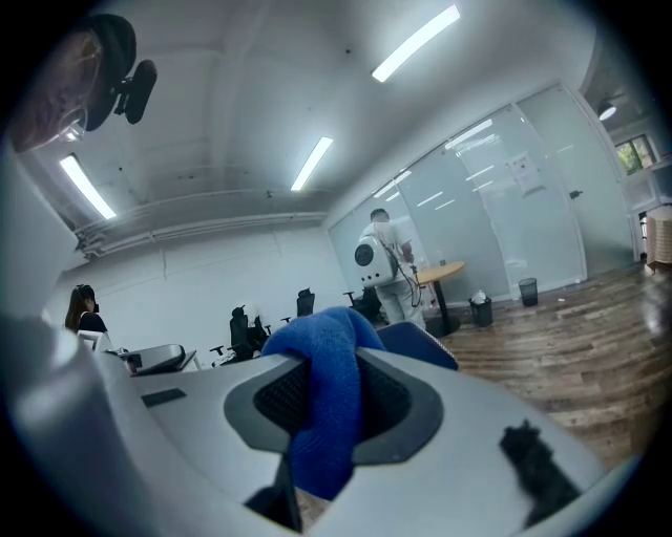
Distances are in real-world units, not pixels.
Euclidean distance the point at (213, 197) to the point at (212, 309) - 241 centimetres
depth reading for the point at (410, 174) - 224 centimetres
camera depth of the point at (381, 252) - 121 centimetres
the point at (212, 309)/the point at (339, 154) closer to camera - the point at (212, 309)
